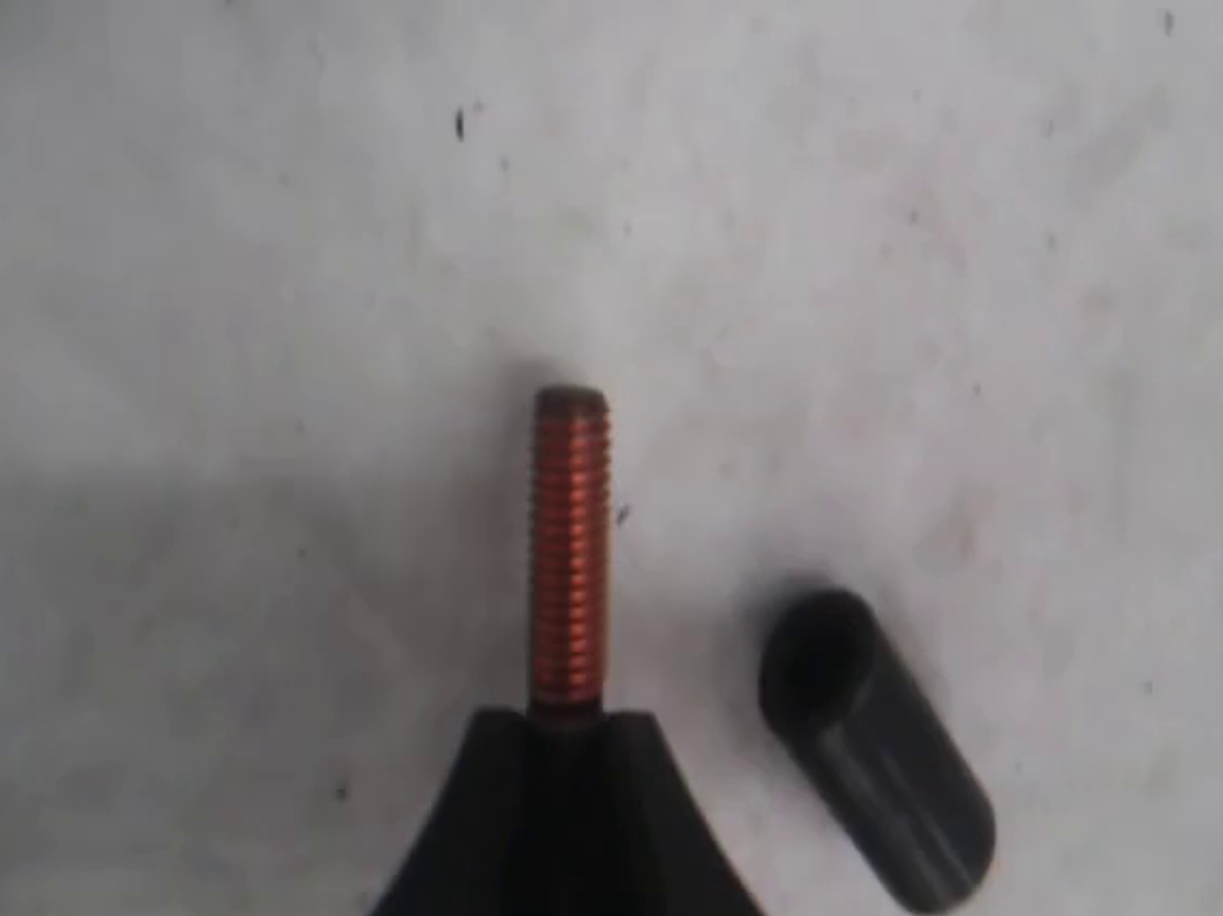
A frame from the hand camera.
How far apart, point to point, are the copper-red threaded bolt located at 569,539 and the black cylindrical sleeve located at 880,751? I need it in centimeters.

4.8cm

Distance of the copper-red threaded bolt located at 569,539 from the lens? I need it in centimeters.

11.3cm

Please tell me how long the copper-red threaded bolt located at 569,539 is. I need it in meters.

0.035m

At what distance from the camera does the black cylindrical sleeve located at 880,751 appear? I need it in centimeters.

12.9cm

